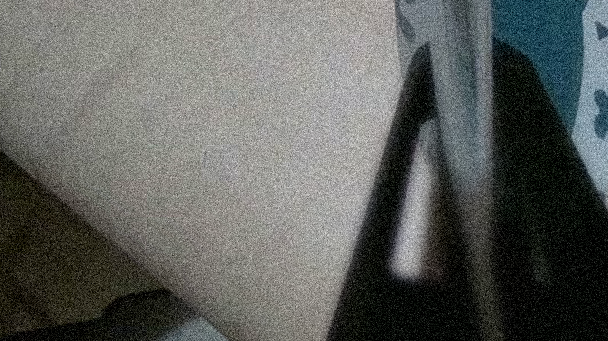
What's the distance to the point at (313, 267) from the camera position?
168 mm
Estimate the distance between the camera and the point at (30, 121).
202 mm
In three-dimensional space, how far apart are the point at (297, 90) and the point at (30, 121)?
73 mm
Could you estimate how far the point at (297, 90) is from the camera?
179 mm
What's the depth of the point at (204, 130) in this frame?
182 mm
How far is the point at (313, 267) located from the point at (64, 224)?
939 mm
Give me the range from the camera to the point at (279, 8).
185 mm
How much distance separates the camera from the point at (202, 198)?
180 mm
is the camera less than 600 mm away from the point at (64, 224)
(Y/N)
N
